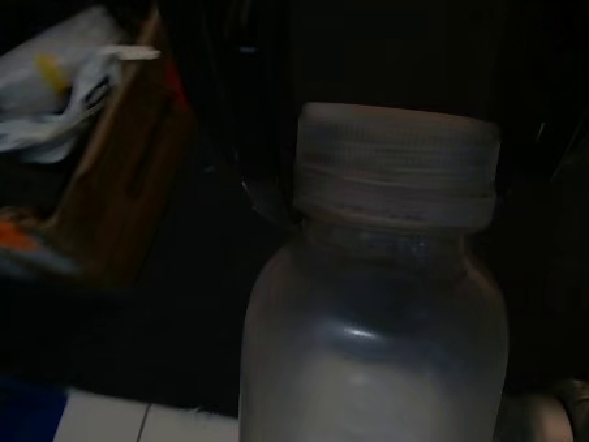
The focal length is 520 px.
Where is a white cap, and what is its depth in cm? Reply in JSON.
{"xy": [383, 167], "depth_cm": 8.2}
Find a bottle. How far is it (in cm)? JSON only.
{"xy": [374, 339], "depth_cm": 9.3}
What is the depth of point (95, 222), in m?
0.416
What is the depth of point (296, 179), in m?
0.091
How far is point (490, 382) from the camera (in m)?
0.106
